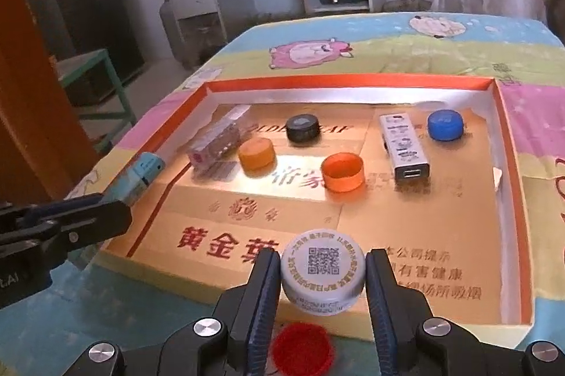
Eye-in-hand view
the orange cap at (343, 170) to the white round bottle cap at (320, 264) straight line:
13.8 cm
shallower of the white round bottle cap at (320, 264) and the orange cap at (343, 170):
the white round bottle cap
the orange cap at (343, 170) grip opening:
2.9 cm
